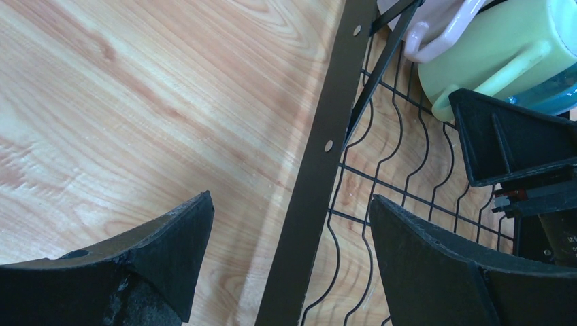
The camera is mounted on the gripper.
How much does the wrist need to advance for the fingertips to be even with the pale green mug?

Along where the gripper points, the separation between its tips and the pale green mug is 12.5 cm.

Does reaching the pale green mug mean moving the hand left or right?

With the gripper as reference, the pale green mug sits to the right.

